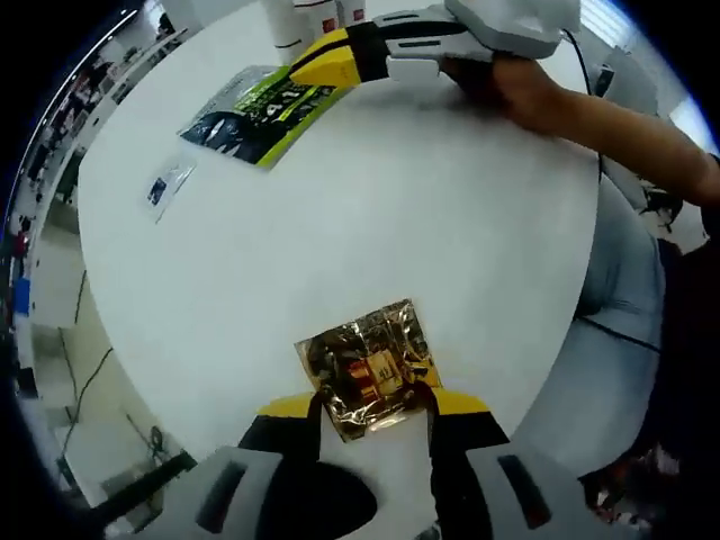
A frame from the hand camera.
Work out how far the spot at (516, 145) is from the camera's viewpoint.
~14.1 centimetres
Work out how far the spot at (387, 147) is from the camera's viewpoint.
~14.0 centimetres
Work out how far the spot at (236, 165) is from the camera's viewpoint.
~14.1 centimetres
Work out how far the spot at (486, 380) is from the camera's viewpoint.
~11.7 centimetres
